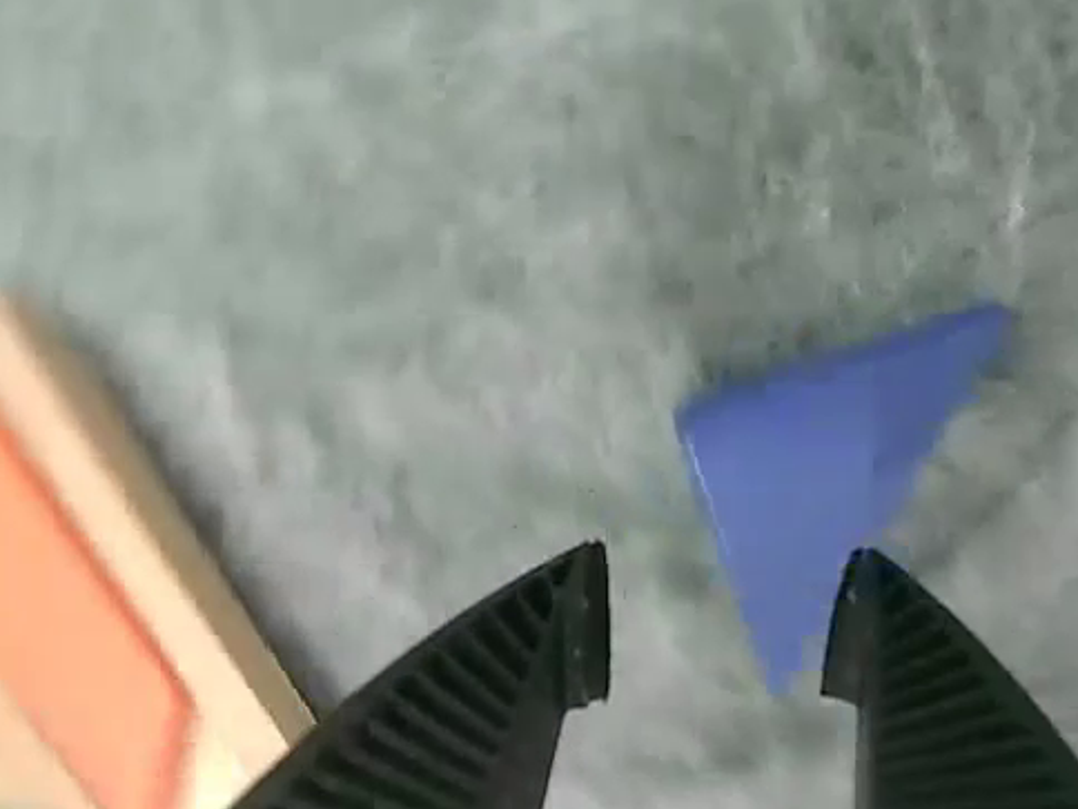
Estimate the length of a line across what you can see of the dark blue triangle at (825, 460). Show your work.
Physical size: about 3.3 cm
Edges: (712, 393), (899, 504)
Size in pixels = sqrt((899 - 712)^2 + (504 - 393)^2) = 217 px
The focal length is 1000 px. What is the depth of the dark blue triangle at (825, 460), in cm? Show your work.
Depth = focal length * physical size / size in pixels = 1000 * 3.3 / 217 = 15.2 cm
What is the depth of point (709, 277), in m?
0.14
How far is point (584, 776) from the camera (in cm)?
16.8
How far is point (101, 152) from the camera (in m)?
0.15
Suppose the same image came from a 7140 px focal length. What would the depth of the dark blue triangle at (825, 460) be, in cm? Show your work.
Depth = focal length * physical size / size in pixels = 7140 * 3.3 / 217 = 108.6 cm
